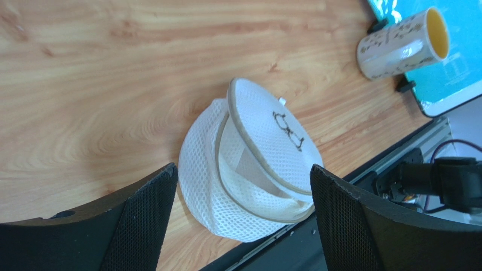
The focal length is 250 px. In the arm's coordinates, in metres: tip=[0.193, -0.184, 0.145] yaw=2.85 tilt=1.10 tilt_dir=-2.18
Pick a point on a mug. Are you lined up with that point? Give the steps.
Mug: pixel (407, 46)
Where the gripper would land if it went straight down: (186, 169)
Offset right in the image ≈ 0.324 m
Offset up in the image ≈ 0.193 m
Image right, in the arm's axes = (cos(yaw), sin(yaw)) = (cos(2.85), sin(2.85)) = (-0.958, 0.287)
Image up, in the arm's axes = (-sin(yaw), cos(yaw)) = (-0.287, -0.958)
Move = offset right · image right + offset up · image up = 0.324 · (-0.958, 0.287) + 0.193 · (-0.287, -0.958) = (-0.366, -0.092) m
Goal = tip + move = (0.193, -0.184) + (-0.366, -0.092) = (-0.173, -0.276) m
Length of the move = √((-0.366)² + (-0.092)²) = 0.377 m
Lined up (within 0.02 m)? 0.377 ≥ 0.02, so no
